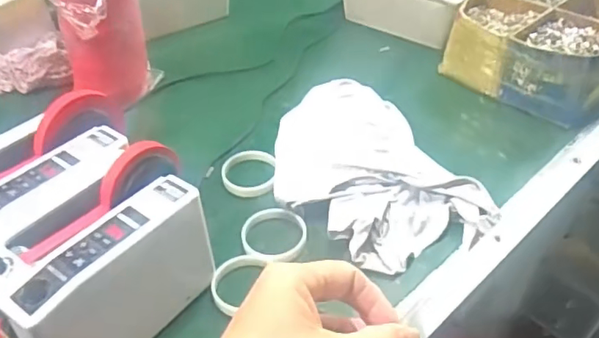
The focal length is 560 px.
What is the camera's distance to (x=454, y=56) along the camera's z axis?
3.218ft

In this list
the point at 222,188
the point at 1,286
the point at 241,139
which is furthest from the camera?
the point at 241,139

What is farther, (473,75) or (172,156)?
(473,75)

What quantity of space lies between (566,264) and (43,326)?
46.8 centimetres

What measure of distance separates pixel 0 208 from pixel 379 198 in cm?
44.4

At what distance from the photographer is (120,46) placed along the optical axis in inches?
34.98

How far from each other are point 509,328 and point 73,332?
0.425 m

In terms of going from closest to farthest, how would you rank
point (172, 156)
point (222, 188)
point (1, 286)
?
point (1, 286), point (172, 156), point (222, 188)

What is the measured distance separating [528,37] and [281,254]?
0.552 metres

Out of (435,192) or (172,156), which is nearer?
(172,156)

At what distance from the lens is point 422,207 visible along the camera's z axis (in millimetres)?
746

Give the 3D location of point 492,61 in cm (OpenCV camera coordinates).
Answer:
(31.9, -17.8, 91.9)

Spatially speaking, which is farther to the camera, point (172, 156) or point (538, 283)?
point (172, 156)

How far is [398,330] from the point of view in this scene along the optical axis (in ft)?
0.839

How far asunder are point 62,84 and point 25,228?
512 millimetres

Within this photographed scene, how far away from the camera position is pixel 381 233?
0.707 metres

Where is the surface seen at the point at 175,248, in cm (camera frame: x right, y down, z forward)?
(-13.1, 8.5, 59.2)

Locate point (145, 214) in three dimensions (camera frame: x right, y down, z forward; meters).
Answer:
(-0.157, 0.046, 0.569)

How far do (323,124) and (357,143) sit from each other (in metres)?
0.070

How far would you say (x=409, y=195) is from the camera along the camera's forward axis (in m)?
0.758

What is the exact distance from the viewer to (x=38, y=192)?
23.71 inches

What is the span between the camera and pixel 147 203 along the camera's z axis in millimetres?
583

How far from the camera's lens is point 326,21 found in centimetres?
114.2
